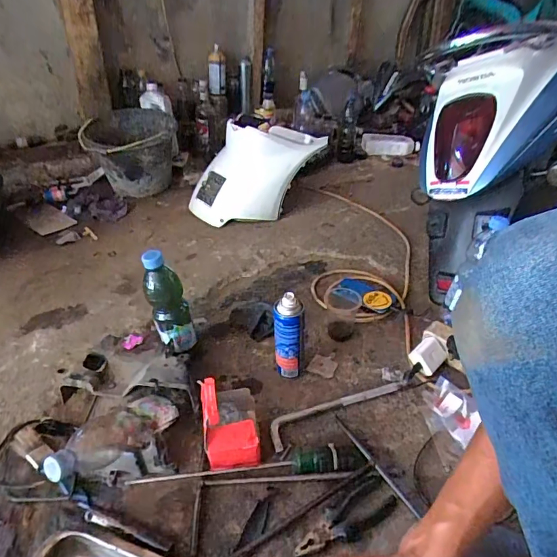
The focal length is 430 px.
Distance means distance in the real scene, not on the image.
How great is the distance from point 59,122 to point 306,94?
87.5cm

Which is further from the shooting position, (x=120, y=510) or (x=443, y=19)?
(x=443, y=19)

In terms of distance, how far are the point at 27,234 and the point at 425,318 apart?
1098 millimetres

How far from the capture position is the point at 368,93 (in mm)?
1747

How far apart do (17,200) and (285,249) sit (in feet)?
2.81

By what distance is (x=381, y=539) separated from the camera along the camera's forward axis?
0.58 metres

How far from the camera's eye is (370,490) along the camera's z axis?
2.010 ft

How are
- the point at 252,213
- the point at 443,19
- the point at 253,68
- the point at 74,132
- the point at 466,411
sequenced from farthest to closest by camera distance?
the point at 443,19 → the point at 253,68 → the point at 74,132 → the point at 252,213 → the point at 466,411

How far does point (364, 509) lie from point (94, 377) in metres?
0.47

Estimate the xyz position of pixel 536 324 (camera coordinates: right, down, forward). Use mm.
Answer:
(135, 24, 227)

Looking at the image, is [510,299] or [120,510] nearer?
[510,299]

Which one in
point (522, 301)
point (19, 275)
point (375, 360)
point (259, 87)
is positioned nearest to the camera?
point (522, 301)

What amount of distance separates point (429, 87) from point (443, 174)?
34.55 inches

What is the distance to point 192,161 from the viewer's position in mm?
1525

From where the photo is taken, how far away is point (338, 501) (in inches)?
23.77

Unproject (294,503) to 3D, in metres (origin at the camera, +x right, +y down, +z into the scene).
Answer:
(0.023, 0.321, 0.615)

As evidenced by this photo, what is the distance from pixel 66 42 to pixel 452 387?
4.697ft

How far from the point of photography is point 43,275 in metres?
1.10

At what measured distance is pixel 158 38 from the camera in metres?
1.51

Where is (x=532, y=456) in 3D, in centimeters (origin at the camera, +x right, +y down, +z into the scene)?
(16.9, 11.8, 28.7)

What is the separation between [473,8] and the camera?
73.58 inches

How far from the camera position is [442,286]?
934 millimetres

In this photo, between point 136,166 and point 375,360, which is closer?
point 375,360
